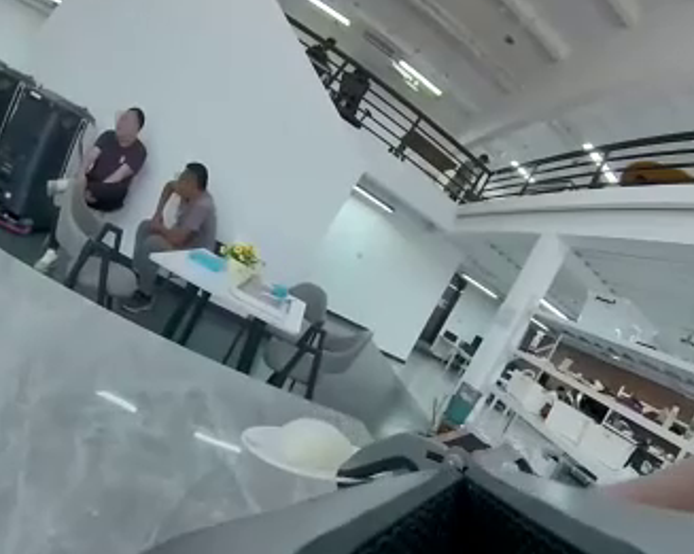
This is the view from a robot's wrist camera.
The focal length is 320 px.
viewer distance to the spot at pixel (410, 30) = 544 cm
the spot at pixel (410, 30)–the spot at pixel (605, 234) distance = 563 cm
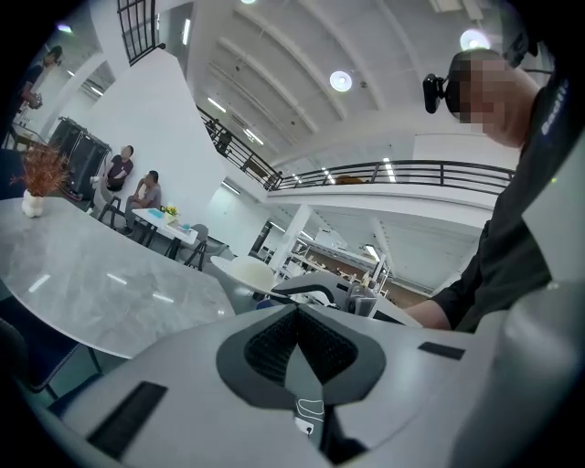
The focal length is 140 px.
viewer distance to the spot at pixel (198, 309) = 46 cm
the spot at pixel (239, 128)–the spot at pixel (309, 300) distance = 738 cm
